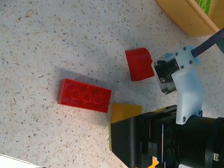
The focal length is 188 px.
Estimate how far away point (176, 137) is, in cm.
19.0
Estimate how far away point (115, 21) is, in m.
0.271
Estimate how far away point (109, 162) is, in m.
0.287
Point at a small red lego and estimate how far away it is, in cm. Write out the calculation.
Pixel: (138, 64)
Opposite edges: (137, 48), (144, 79)
Size in pixels = √((144 − 137)² + (79 − 48)²) = 32 px
Actual size ≈ 4.8 cm
Distance from the camera = focal length × actual size / size in pixels = 188 × 4.8 / 32 = 28.2 cm
